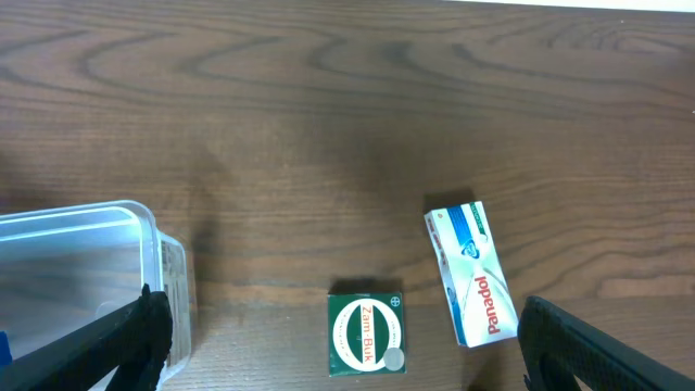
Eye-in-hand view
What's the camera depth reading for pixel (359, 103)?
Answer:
373 mm
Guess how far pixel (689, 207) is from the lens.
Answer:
377 mm
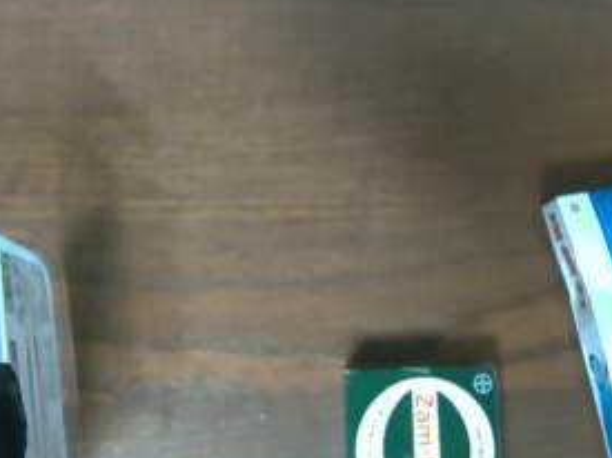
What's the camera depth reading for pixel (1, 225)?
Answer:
337 mm
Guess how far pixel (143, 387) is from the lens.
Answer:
324 mm
